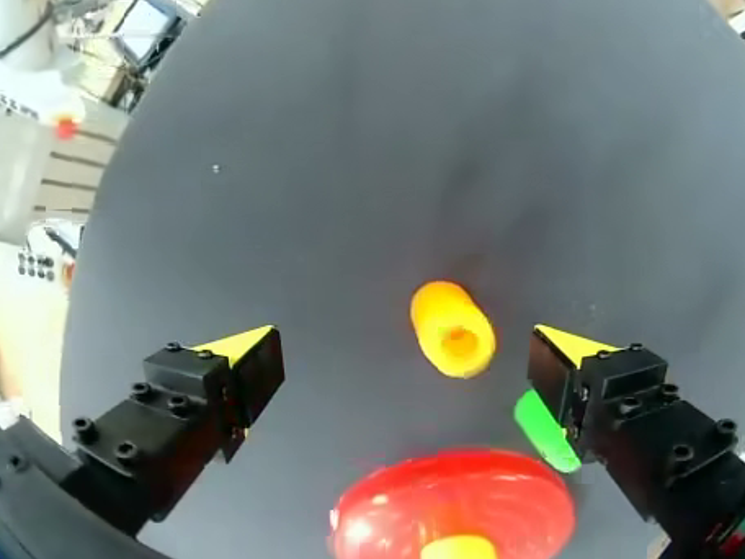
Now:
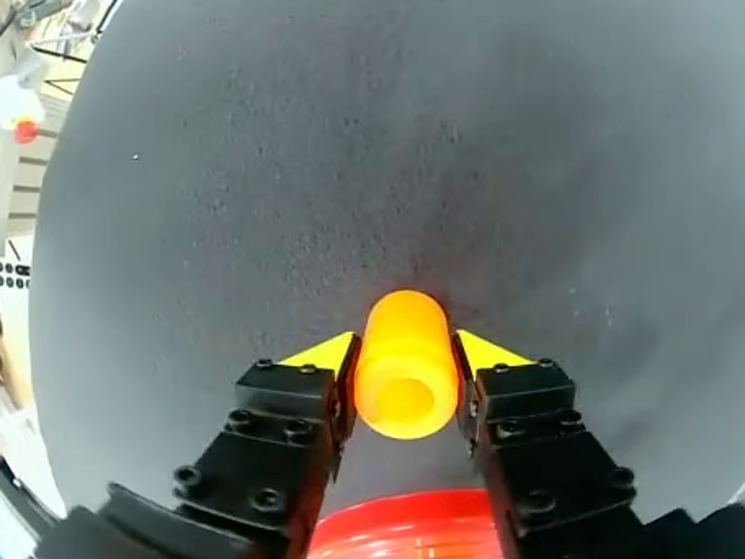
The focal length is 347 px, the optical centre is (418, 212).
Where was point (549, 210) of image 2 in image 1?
[542, 221]
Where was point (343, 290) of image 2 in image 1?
[378, 280]
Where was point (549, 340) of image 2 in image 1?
[540, 326]
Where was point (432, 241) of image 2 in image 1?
[451, 243]
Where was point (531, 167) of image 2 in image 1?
[529, 188]
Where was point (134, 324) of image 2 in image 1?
[173, 312]
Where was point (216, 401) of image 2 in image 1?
hidden
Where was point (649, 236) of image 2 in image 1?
[621, 245]
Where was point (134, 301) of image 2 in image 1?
[176, 290]
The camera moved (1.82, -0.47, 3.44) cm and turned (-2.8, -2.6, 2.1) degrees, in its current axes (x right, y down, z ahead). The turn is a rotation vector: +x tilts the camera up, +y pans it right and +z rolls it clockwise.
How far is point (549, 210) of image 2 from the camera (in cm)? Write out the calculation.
In image 1: (542, 221)
Lens distortion: too large to triangulate
Depth by eye: about 13.0 cm
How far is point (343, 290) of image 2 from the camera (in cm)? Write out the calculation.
In image 1: (378, 280)
Lens distortion: small
Corrected for the turn = (378, 280) rotated by (2.8, 2.6, -2.1) degrees = (396, 263)
Parallax in x = 396 - 343 = 53 px
Pixels from centre = 396 - 418 = -22 px
Depth = (focal length * move right - pixels from centre * move ahead) / parallax = (347 * 1.82 - (-22) * 3.44) / 53 = (631.54 - (-75.68)) / 53 = 707.22 / 53 = 13.3 cm
